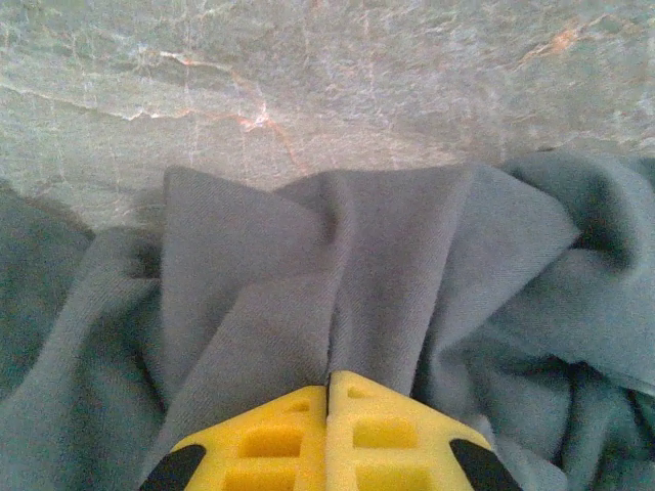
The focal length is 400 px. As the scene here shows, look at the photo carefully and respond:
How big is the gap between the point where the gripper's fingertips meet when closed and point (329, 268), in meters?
0.04

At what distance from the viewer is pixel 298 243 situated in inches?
5.04

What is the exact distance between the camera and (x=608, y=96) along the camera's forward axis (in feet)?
0.68

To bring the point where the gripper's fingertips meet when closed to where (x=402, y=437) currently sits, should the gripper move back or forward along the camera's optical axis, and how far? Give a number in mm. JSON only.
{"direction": "back", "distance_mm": 23}

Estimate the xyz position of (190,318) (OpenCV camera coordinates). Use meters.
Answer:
(-0.038, 0.021, 0.115)

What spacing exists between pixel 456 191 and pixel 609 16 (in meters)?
0.15

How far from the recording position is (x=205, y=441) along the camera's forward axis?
6.5cm

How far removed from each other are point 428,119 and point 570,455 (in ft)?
0.46

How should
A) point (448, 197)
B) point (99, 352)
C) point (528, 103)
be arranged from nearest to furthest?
point (99, 352) → point (448, 197) → point (528, 103)

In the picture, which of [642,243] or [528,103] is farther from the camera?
[528,103]

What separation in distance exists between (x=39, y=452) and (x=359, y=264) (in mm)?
101

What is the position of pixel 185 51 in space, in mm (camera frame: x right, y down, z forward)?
(-48, -69, 141)

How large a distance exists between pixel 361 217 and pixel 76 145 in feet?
0.32

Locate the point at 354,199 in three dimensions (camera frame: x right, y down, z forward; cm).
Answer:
(1.1, -1.6, 14.2)

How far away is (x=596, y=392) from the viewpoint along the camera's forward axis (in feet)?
0.48

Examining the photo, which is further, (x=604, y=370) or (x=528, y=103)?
(x=528, y=103)

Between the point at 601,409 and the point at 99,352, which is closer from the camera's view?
the point at 99,352

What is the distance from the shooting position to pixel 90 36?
132mm

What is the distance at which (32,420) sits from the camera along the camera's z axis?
103 millimetres

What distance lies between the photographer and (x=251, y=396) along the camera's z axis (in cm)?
9.6

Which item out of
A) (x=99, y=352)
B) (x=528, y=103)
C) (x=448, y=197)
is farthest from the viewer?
(x=528, y=103)

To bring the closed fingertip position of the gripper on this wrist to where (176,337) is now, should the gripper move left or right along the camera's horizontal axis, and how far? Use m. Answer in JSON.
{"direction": "left", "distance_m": 0.042}

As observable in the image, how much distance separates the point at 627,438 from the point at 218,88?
19.4cm

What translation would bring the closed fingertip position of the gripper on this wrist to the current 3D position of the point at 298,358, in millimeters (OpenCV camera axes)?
(-7, -7, 7)

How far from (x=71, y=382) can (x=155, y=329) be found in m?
0.03

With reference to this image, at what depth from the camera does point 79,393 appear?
10.9 centimetres

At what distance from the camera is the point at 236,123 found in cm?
14.9
